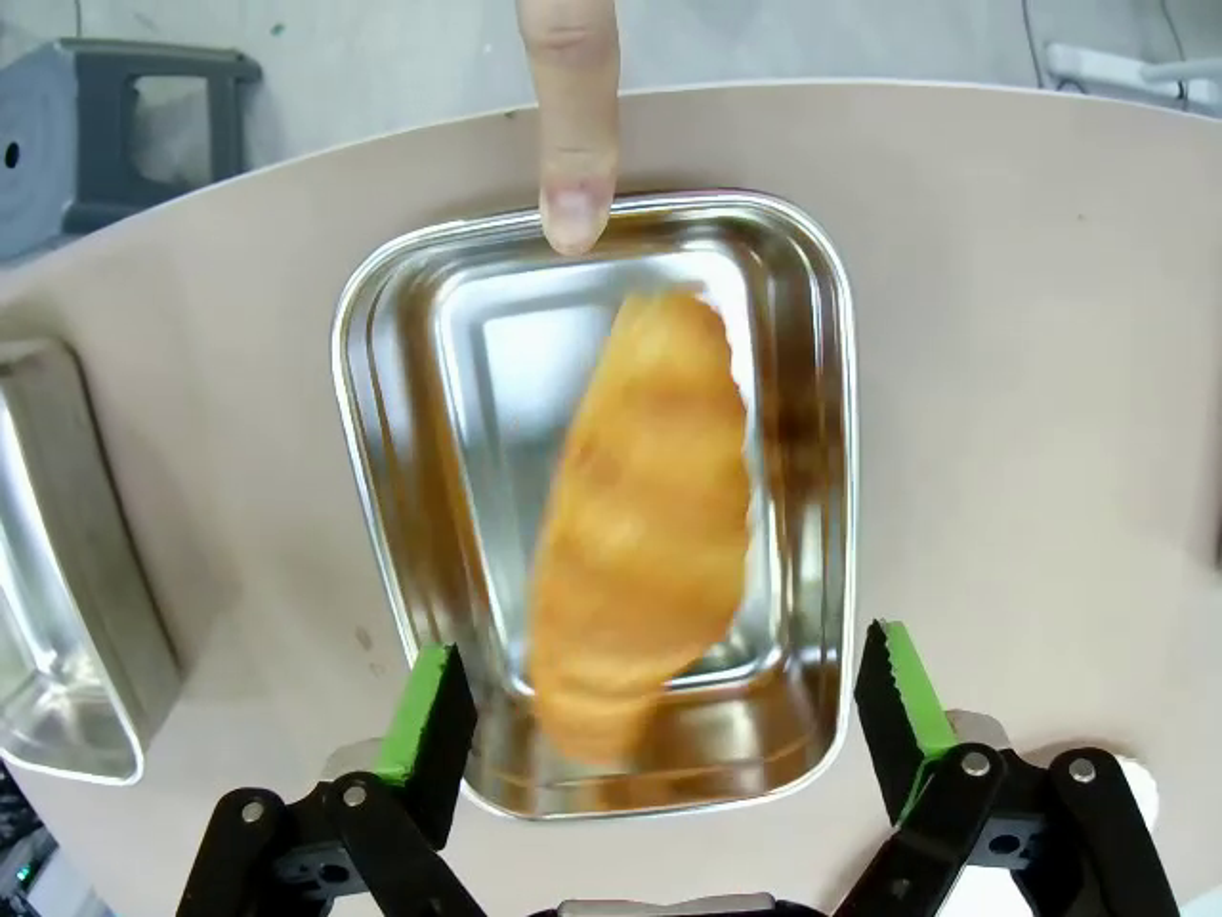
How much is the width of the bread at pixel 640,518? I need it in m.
About 0.053 m across.
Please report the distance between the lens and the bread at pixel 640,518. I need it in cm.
Around 16.7 cm.
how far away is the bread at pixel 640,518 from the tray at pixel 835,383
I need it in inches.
I'd say 2.3 in.
